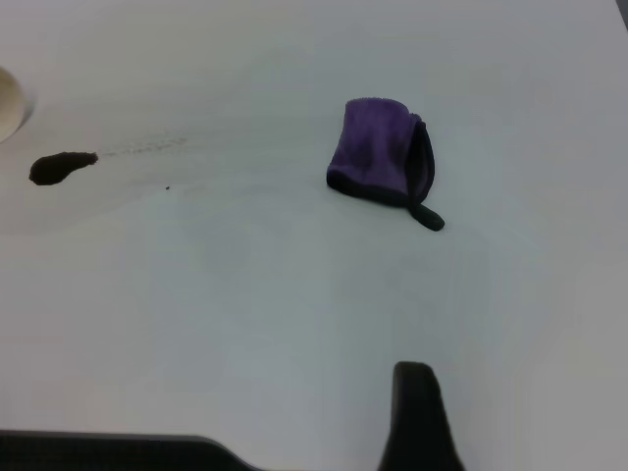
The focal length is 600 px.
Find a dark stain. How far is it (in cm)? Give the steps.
Location: (49, 171)
Edges: (30, 175), (97, 158)
Apparent span = sqrt((97 - 30)**2 + (175 - 158)**2) = 69 px
Physical span ~ 6.9 cm
Depth = focal length * physical span / apparent span = 600 * 6.9 / 69 = 60.0 cm
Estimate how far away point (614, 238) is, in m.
0.558
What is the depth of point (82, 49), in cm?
71.6
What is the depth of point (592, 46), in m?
0.698
